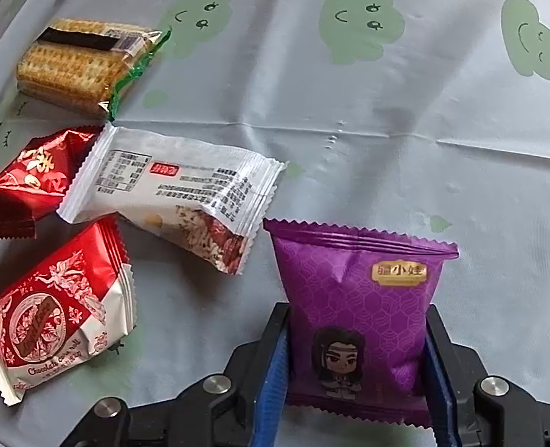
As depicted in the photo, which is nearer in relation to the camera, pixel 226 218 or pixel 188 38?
pixel 226 218

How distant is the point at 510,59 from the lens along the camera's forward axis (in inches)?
5.86

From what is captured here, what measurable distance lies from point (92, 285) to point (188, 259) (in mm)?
39

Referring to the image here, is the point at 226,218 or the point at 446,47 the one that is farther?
the point at 446,47

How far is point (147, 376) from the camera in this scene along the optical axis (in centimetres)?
12.6

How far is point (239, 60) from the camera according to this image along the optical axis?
0.169 metres

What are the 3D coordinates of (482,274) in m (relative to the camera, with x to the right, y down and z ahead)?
(0.075, 0.019, 0.120)

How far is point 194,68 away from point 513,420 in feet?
0.610

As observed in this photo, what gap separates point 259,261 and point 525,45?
17.6 cm

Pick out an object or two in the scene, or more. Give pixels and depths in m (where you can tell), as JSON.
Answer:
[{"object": "cracker pack", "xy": [76, 59], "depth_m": 0.166}, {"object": "purple snack pack", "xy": [359, 309], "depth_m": 0.091}, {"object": "tablecloth", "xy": [477, 155], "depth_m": 0.135}, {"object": "red-and-white chocolate pack", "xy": [51, 320], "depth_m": 0.122}, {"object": "white pack", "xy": [173, 192], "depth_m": 0.131}, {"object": "dark red pack", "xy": [31, 180]}]

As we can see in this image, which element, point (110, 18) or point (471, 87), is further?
point (110, 18)

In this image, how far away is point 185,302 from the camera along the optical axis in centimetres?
13.4

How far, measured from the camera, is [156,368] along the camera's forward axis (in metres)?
0.127

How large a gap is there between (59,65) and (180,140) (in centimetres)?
9.8

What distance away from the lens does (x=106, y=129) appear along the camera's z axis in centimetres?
15.9

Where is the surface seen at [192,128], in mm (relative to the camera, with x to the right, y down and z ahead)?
(-37, -41, 159)

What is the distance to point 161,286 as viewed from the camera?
13.7cm

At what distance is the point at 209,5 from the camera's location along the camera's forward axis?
0.188m
